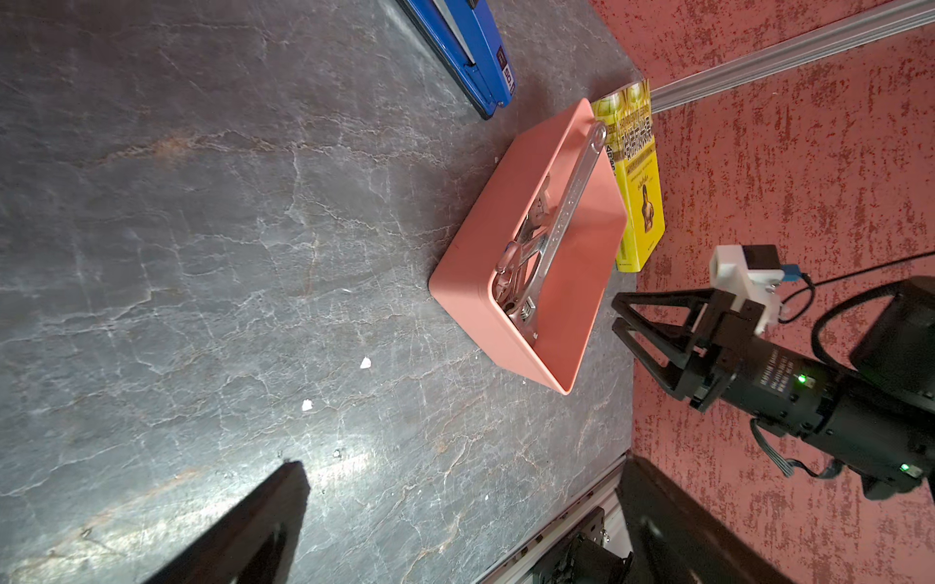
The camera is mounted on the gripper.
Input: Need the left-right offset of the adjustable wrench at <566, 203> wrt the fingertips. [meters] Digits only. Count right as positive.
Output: 0.095
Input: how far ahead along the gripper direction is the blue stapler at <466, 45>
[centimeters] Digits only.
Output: 29.6
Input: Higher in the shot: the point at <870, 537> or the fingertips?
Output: the fingertips
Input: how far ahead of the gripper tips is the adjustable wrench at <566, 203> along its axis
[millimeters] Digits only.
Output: 243
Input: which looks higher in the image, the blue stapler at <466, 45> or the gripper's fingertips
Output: the blue stapler at <466, 45>
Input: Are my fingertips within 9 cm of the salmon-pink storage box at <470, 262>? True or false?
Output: false
